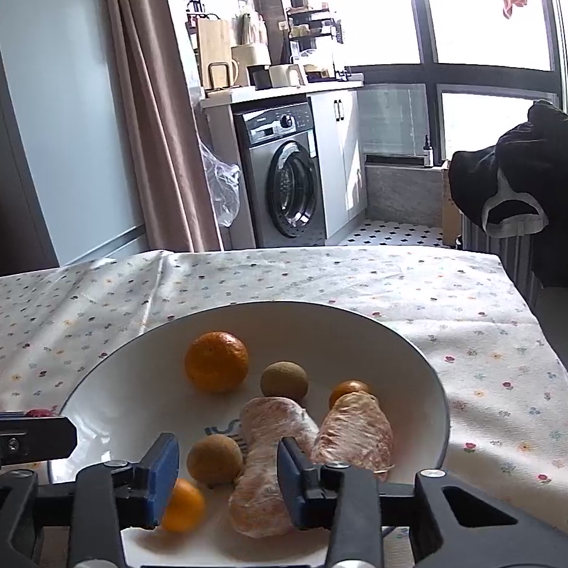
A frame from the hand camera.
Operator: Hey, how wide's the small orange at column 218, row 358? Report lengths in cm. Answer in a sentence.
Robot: The real-world width of the small orange at column 218, row 358 is close to 4.0 centimeters.
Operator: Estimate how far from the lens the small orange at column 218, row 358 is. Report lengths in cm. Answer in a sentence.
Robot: From the viewpoint of this photo, the small orange at column 218, row 358 is 26.4 centimeters away.
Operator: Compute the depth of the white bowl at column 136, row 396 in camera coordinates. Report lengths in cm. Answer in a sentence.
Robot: The estimated depth of the white bowl at column 136, row 396 from the camera is 27.3 centimeters.
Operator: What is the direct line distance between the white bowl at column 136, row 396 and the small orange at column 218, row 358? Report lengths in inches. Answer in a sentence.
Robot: The distance separating the white bowl at column 136, row 396 and the small orange at column 218, row 358 is roughly 2.3 inches.
